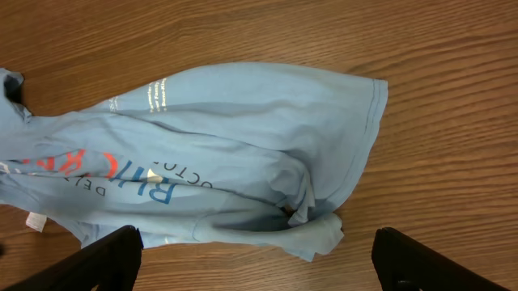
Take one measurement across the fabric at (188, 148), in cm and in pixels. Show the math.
Real size ≈ 20.7 cm
Edge pixels: (183, 241), (194, 69)
Size in pixels = sqrt((194 - 183)^2 + (241 - 69)^2) = 172 px
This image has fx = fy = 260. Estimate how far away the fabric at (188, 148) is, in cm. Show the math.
Depth = focal length * real size / size in pixels = 260 * 20.7 / 172 = 31.3 cm
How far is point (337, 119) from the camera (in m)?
0.290
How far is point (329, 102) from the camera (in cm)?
28.9
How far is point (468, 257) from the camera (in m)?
0.282
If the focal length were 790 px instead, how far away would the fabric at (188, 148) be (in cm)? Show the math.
Depth = focal length * real size / size in pixels = 790 * 20.7 / 172 = 95.1 cm
